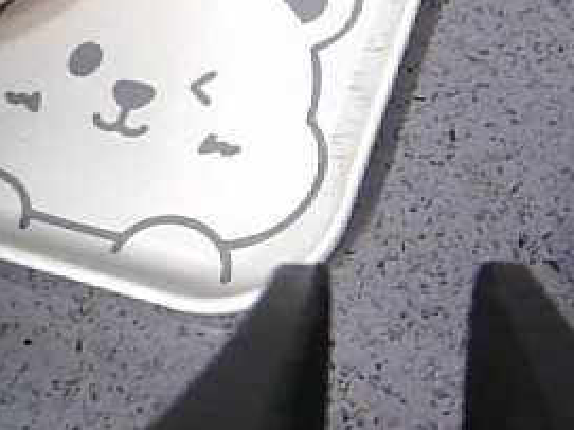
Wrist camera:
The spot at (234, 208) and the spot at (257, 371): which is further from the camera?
the spot at (234, 208)
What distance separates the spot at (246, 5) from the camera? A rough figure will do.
around 0.29 metres
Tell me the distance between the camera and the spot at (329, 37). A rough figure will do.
around 0.28 metres
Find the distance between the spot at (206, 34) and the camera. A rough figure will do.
around 0.29 metres
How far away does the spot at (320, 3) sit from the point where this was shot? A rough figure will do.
around 0.29 metres
